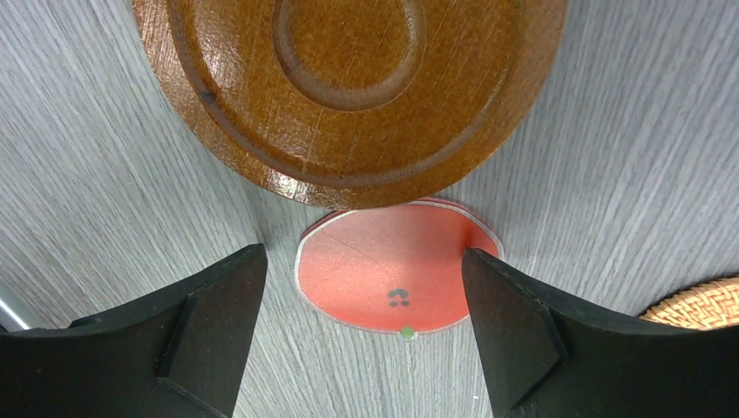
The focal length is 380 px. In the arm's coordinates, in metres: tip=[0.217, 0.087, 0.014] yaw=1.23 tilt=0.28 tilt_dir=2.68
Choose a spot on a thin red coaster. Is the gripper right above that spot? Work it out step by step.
Thin red coaster: at (396, 270)
Going straight down, the gripper lands at: (361, 249)
Offset right in the picture ≈ 0.015 m
Offset up in the picture ≈ -0.013 m
Picture right, in the arm's axes = (cos(yaw), sin(yaw)) = (cos(1.23), sin(1.23)) = (0.334, 0.942)
Picture up, in the arm's axes = (-sin(yaw), cos(yaw)) = (-0.942, 0.334)
Move = offset right · picture right + offset up · picture up = 0.015 · (0.334, 0.942) + (-0.013) · (-0.942, 0.334) = (0.017, 0.010) m
Target = tip + move = (0.217, 0.087) + (0.017, 0.010) = (0.234, 0.097) m
Length of the move = √(0.017² + 0.010²) = 0.01972 m
Lined up (within 0.02 m)? 0.01972 < 0.02, so yes
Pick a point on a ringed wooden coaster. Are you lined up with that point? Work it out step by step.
Ringed wooden coaster: at (349, 78)
Going straight down, the gripper lands at: (361, 249)
Offset right in the picture ≈ -0.003 m
Offset up in the picture ≈ 0.069 m
Picture right, in the arm's axes = (cos(yaw), sin(yaw)) = (cos(1.23), sin(1.23)) = (0.334, 0.942)
Picture up, in the arm's axes = (-sin(yaw), cos(yaw)) = (-0.942, 0.334)
Move = offset right · picture right + offset up · picture up = -0.003 · (0.334, 0.942) + 0.069 · (-0.942, 0.334) = (-0.066, 0.020) m
Target = tip + move = (0.217, 0.087) + (-0.066, 0.020) = (0.151, 0.107) m
Length of the move = √((-0.066)² + 0.020²) = 0.069 m
Lined up (within 0.02 m)? 0.069 ≥ 0.02, so no
